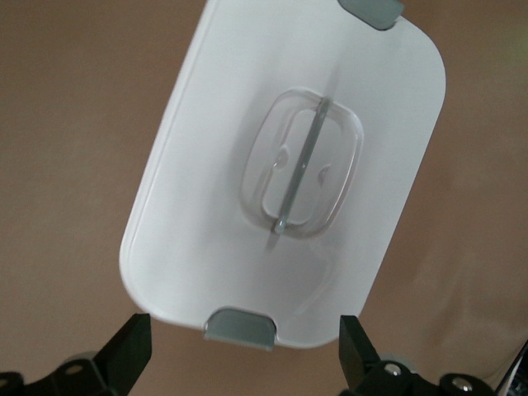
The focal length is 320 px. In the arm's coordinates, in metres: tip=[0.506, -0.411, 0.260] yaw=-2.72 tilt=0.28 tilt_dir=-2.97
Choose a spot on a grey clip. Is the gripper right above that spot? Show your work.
Grey clip: pixel (240, 327)
Going straight down, the gripper lands at: (219, 256)
Offset right in the picture ≈ 0.014 m
Offset up in the picture ≈ -0.064 m
Picture right, in the arm's axes = (cos(yaw), sin(yaw)) = (cos(-2.72), sin(-2.72)) = (-0.912, -0.409)
Picture up, in the arm's axes = (-sin(yaw), cos(yaw)) = (0.409, -0.912)
Move = offset right · picture right + offset up · picture up = 0.014 · (-0.912, -0.409) + (-0.064) · (0.409, -0.912) = (-0.039, 0.053) m
Goal = tip + move = (0.506, -0.411) + (-0.039, 0.053) = (0.467, -0.358) m
Length of the move = √((-0.039)² + 0.053²) = 0.066 m
Lined up (within 0.02 m)? 0.066 ≥ 0.02, so no
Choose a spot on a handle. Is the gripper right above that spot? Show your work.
Handle: pixel (301, 173)
Going straight down, the gripper lands at: (219, 256)
Offset right in the picture ≈ 0.075 m
Offset up in the picture ≈ 0.066 m
Picture right, in the arm's axes = (cos(yaw), sin(yaw)) = (cos(-2.72), sin(-2.72)) = (-0.912, -0.409)
Picture up, in the arm's axes = (-sin(yaw), cos(yaw)) = (0.409, -0.912)
Move = offset right · picture right + offset up · picture up = 0.075 · (-0.912, -0.409) + 0.066 · (0.409, -0.912) = (-0.041, -0.091) m
Goal = tip + move = (0.506, -0.411) + (-0.041, -0.091) = (0.465, -0.502) m
Length of the move = √((-0.041)² + (-0.091)²) = 0.100 m
Lined up (within 0.02 m)? 0.100 ≥ 0.02, so no
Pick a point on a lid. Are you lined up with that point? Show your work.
Lid: pixel (207, 182)
Going straight down, the gripper lands at: (219, 256)
Offset right in the picture ≈ -0.007 m
Offset up in the picture ≈ 0.062 m
Picture right, in the arm's axes = (cos(yaw), sin(yaw)) = (cos(-2.72), sin(-2.72)) = (-0.912, -0.409)
Picture up, in the arm's axes = (-sin(yaw), cos(yaw)) = (0.409, -0.912)
Move = offset right · picture right + offset up · picture up = -0.007 · (-0.912, -0.409) + 0.062 · (0.409, -0.912) = (0.032, -0.054) m
Goal = tip + move = (0.506, -0.411) + (0.032, -0.054) = (0.538, -0.465) m
Length of the move = √(0.032² + (-0.054)²) = 0.063 m
Lined up (within 0.02 m)? 0.063 ≥ 0.02, so no
